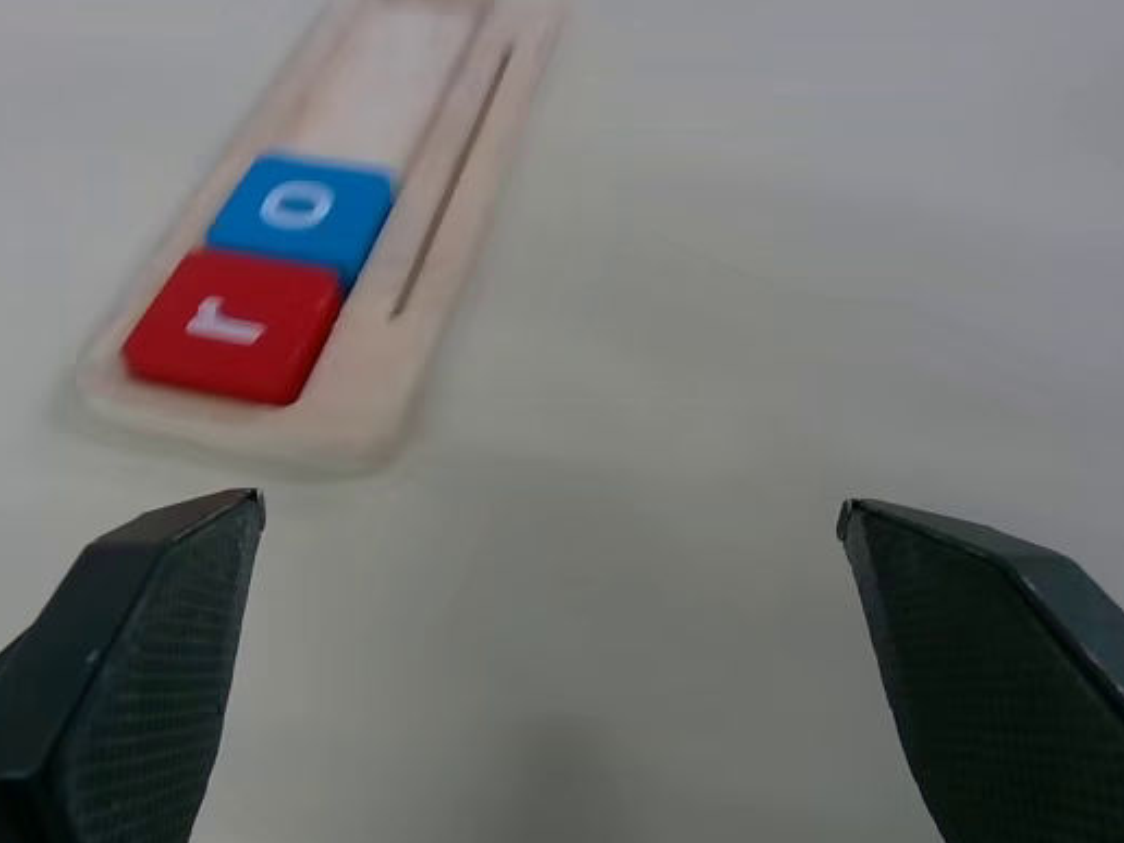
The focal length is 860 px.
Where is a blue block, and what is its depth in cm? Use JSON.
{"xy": [312, 212], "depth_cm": 18.4}
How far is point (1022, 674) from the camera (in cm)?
6.9
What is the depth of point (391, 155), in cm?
20.5
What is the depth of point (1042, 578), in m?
0.071
